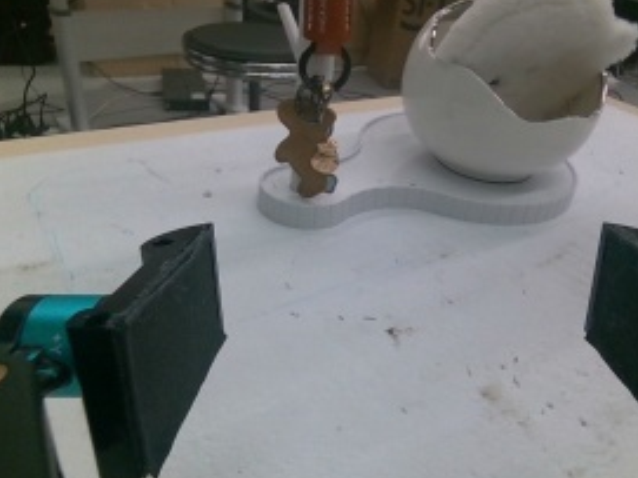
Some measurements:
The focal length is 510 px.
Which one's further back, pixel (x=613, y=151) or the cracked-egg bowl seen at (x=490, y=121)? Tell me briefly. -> Looks like pixel (x=613, y=151).
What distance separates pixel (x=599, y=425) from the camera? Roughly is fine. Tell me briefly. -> The camera is 199 millimetres from pixel (x=599, y=425).
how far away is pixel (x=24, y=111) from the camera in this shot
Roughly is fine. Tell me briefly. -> 1875 millimetres from the camera.
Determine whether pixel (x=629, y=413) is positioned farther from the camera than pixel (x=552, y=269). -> no
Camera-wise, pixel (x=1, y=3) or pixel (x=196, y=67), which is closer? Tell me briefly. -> That's pixel (x=196, y=67).
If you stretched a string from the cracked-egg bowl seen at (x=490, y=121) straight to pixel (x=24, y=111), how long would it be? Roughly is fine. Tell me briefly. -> The distance is about 1971 millimetres.
